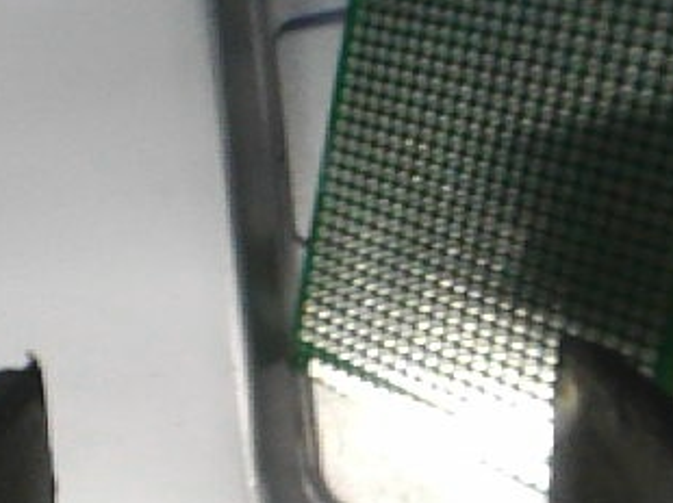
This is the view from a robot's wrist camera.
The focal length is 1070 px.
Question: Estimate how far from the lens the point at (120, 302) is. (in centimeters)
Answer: 20.7 centimeters.

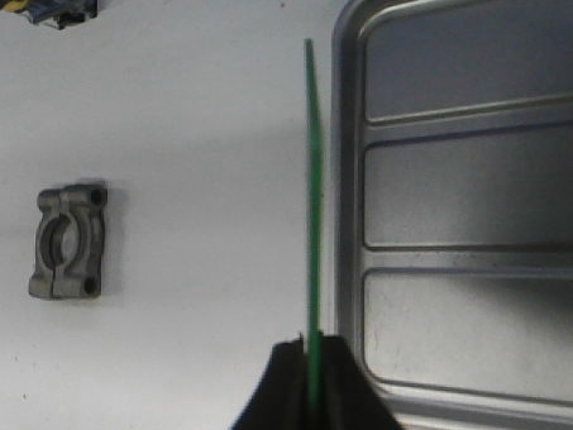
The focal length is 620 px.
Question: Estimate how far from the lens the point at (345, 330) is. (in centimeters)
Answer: 21.5 centimeters.

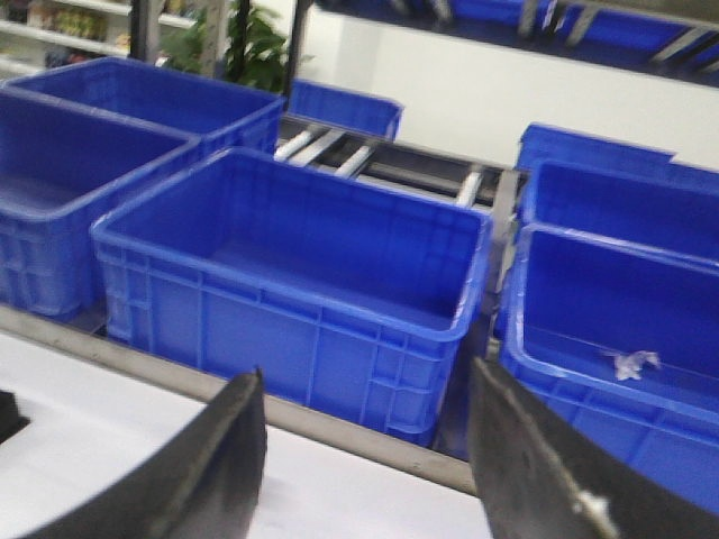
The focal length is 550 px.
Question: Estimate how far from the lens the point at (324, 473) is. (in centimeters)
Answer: 58.2 centimeters.

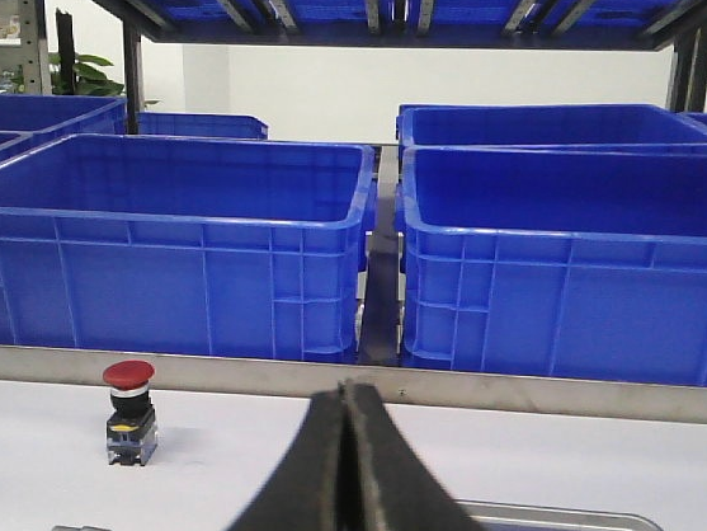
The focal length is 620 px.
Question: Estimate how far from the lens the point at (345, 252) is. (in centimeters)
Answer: 57.0 centimeters.

